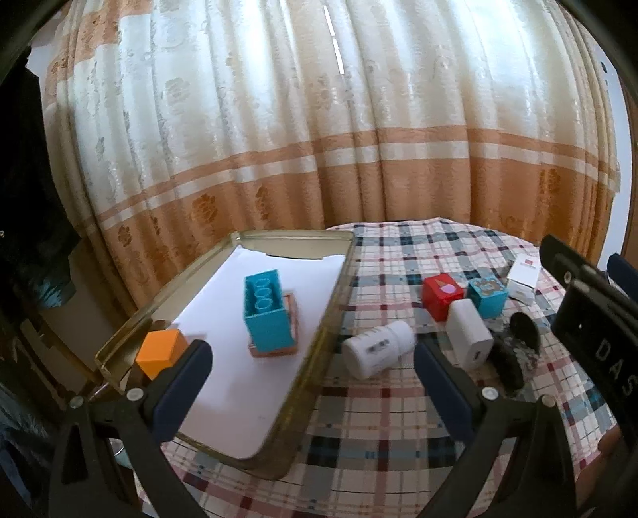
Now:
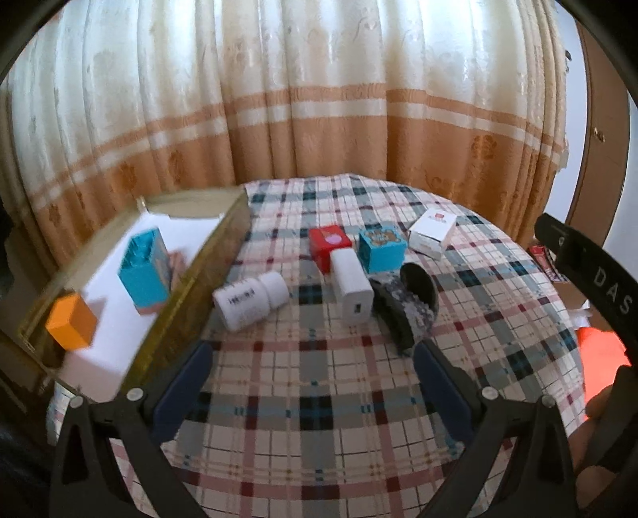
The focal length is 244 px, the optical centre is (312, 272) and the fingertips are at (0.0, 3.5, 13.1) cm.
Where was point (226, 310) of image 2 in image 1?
[363, 360]
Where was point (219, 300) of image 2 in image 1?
[355, 349]
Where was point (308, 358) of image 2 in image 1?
[433, 403]
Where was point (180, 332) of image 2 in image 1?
[311, 380]
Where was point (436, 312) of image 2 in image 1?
[539, 356]
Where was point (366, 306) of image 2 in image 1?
[484, 354]
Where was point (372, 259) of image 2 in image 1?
[480, 308]
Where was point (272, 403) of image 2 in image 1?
[402, 445]
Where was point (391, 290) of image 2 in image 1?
[504, 338]
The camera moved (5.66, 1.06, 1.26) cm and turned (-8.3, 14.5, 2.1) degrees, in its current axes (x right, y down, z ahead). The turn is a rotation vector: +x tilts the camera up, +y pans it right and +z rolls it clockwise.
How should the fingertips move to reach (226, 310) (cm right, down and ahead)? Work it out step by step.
Match in image 1: (363, 360)
Lens distortion: too large to triangulate
Depth by eye ≈ 16.6 cm
Right of the camera ≈ -6.1 cm
Down from the camera ≈ 2.7 cm
Offset = (right, down, depth) - fingertips = (-6.1, 2.7, 16.6) - (0.0, 3.5, 13.1) = (-6.1, -0.8, 3.5) cm
Would the fingertips close on that exact spot? no
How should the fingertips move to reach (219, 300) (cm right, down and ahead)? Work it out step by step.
Match in image 1: (355, 349)
Lens distortion: too large to triangulate
Depth by eye ≈ 16.8 cm
Right of the camera ≈ -6.8 cm
Down from the camera ≈ 2.0 cm
Offset = (right, down, depth) - fingertips = (-6.8, 2.0, 16.8) - (0.0, 3.5, 13.1) = (-6.8, -1.5, 3.7) cm
Would the fingertips close on that exact spot? no
